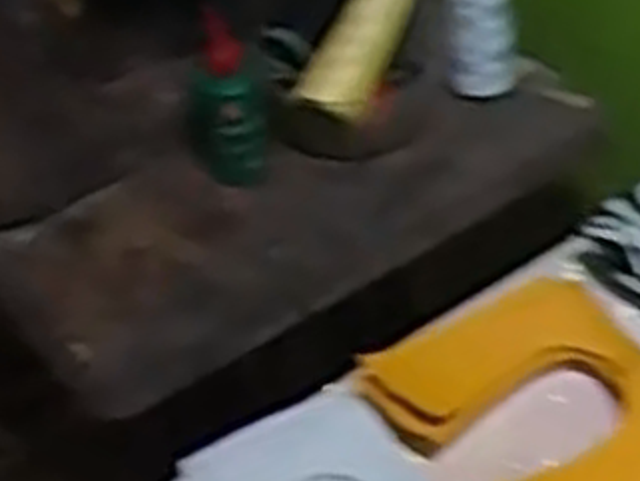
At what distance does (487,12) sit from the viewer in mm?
985

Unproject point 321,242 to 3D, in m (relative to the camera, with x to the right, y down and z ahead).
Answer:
(0.001, 0.001, 0.952)

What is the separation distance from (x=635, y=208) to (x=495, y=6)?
0.717 feet

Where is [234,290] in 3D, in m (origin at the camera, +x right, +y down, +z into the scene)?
(-0.052, 0.030, 0.916)

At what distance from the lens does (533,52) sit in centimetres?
109.6

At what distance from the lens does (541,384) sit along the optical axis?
2.571 feet

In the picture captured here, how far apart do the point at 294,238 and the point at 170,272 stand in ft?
0.282

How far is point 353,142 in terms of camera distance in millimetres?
980

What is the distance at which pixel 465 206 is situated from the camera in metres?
0.980

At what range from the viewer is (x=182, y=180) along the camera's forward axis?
0.991 m

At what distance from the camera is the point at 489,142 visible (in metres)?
0.989

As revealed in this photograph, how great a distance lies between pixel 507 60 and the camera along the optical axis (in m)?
1.008

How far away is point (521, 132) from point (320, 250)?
15.9 cm

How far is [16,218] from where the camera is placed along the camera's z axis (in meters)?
0.991

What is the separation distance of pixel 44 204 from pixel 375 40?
0.796 ft

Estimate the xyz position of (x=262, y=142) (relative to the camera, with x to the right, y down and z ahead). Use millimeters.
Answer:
(-38, -64, 986)

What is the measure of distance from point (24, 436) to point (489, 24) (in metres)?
1.030
